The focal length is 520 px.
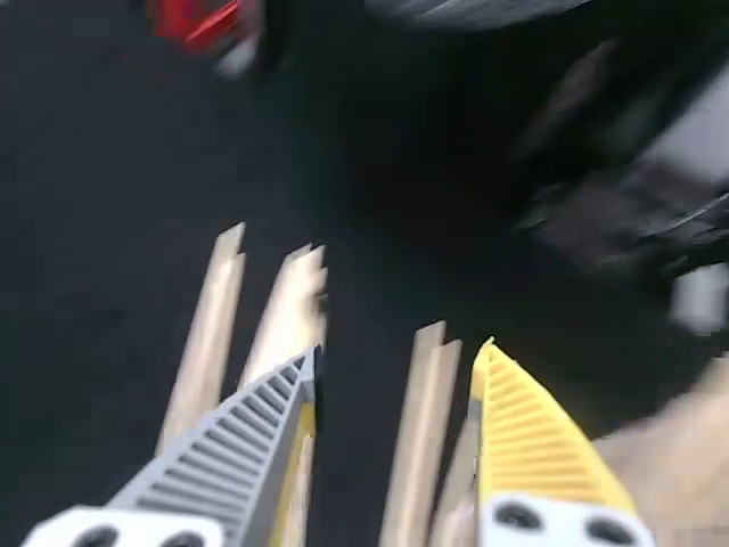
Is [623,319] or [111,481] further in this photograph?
[623,319]

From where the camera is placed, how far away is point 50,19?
410mm

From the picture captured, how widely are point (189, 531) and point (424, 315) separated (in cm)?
29.8

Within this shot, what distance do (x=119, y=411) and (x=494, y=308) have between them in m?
0.25

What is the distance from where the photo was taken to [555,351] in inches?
14.50

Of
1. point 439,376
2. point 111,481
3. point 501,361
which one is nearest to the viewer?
point 501,361

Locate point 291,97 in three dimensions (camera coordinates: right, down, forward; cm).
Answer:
(-5.1, -14.1, 43.1)

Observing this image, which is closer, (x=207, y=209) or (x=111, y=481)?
(x=111, y=481)

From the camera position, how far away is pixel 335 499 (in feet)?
0.95

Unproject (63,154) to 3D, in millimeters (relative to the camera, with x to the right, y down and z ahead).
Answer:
(-198, -77, 356)

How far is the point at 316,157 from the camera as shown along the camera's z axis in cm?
40.6

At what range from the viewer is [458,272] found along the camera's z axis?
1.257 feet

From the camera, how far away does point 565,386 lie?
356 millimetres

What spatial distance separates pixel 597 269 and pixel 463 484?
0.21 meters

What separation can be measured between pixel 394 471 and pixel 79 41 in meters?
0.39

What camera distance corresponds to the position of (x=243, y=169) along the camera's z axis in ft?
1.26

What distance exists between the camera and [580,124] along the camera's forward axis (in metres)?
0.58

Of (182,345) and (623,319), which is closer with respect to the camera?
(182,345)

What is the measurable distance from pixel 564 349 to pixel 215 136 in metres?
0.30

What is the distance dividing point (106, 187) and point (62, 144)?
4.7 centimetres

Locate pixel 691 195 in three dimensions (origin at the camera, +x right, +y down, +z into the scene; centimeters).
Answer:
(93.5, -19.7, 142.9)

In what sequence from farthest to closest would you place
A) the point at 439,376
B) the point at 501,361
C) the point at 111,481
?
the point at 439,376 > the point at 111,481 > the point at 501,361

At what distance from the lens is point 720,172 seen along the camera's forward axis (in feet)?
4.55
